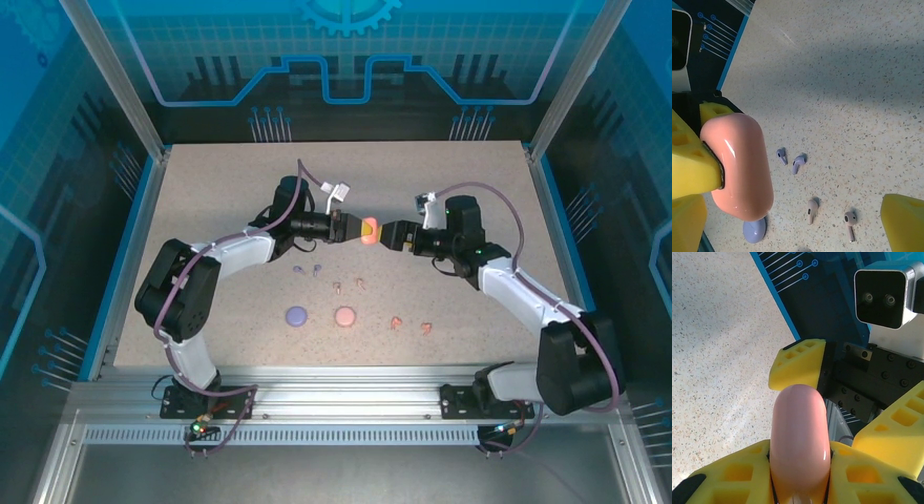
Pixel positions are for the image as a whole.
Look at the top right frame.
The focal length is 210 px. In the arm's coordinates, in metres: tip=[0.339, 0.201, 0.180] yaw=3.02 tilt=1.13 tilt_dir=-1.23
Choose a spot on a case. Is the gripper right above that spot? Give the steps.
Case: at (739, 168)
Spot straight below the gripper: (912, 219)
Error right in the picture ≈ -0.016 m
Error up in the picture ≈ 0.016 m
Picture right, in the arm's axes = (cos(yaw), sin(yaw)) = (cos(3.02), sin(3.02)) = (-0.993, 0.121)
Picture up, in the arm's axes = (-sin(yaw), cos(yaw)) = (-0.121, -0.993)
Move = error right × picture right + error up × picture up = -0.016 × (-0.993, 0.121) + 0.016 × (-0.121, -0.993) = (0.014, -0.018) m
Target = tip + move = (0.339, 0.201) + (0.014, -0.018) = (0.353, 0.183) m
Length of the move = √(0.014² + (-0.018)²) = 0.023 m
Lined up (within 0.02 m)? 0.023 ≥ 0.02, so no
